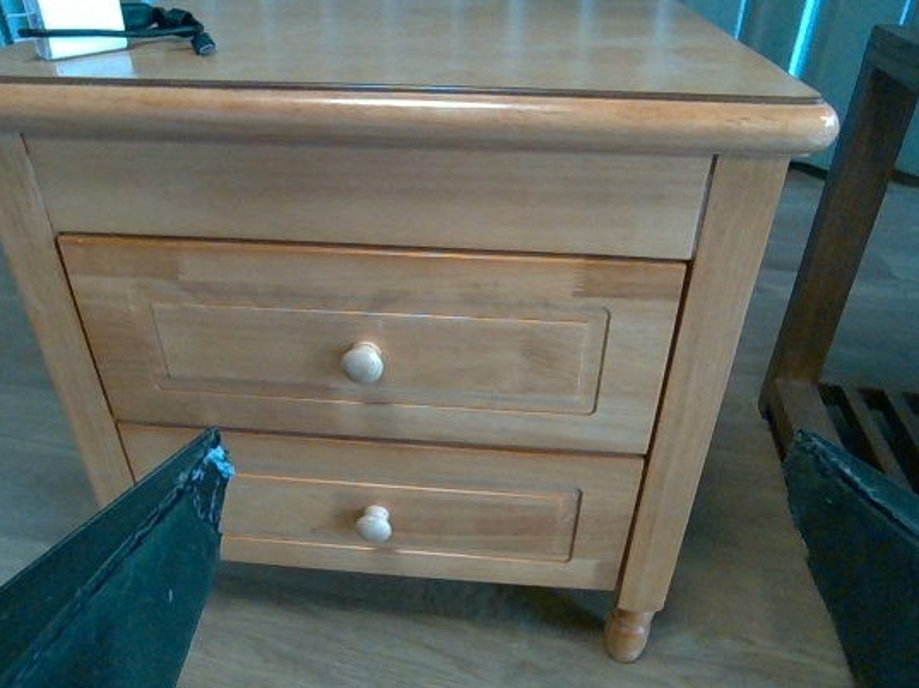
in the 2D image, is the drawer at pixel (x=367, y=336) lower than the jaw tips No.
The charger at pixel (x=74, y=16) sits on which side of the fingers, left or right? The answer is left.
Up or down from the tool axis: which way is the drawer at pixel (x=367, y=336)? Move the gripper down.
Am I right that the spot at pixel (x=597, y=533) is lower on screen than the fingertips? Yes.
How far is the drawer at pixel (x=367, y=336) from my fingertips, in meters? About 0.323 meters.
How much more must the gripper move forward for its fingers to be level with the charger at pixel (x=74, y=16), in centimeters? 33.3 centimeters or so.
